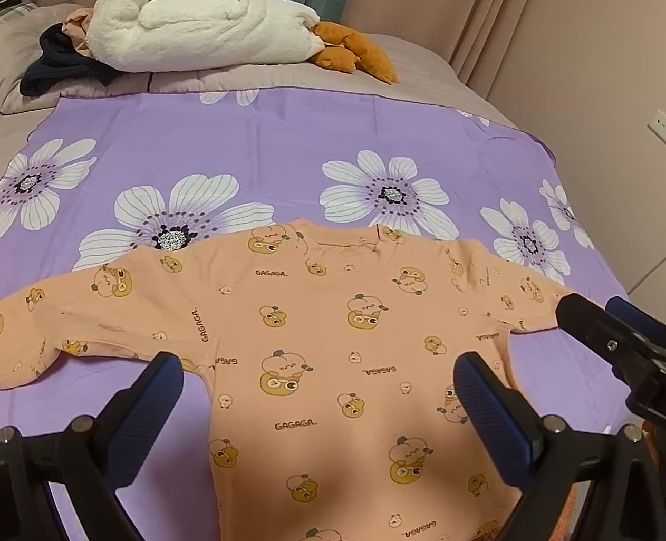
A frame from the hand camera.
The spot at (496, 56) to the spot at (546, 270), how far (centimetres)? About 139.4cm
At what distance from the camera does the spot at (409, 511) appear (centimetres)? About 21.8cm
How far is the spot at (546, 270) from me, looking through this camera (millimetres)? About 504mm
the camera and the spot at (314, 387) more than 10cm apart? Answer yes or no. Yes
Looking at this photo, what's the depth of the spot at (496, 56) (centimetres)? About 123.7cm
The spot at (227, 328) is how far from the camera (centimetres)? About 28.5cm
